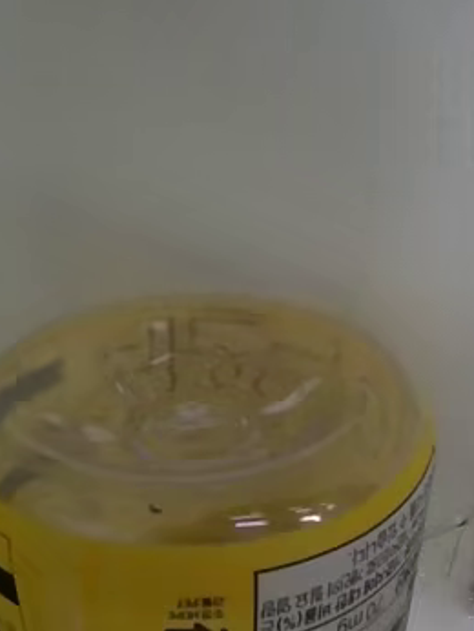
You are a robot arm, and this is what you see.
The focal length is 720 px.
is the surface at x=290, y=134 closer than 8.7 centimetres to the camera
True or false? False.
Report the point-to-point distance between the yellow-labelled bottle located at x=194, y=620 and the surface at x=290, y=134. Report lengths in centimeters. 7.1 centimetres.
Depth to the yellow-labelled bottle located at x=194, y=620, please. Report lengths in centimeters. 6.7 centimetres.
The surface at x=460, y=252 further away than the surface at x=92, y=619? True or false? True.
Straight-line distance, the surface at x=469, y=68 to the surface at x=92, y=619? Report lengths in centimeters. 8.5 centimetres.
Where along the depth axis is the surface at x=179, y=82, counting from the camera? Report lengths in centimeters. 11.0 centimetres.
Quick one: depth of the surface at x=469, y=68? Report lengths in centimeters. 10.2 centimetres.
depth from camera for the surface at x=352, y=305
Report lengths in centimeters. 11.8 centimetres.
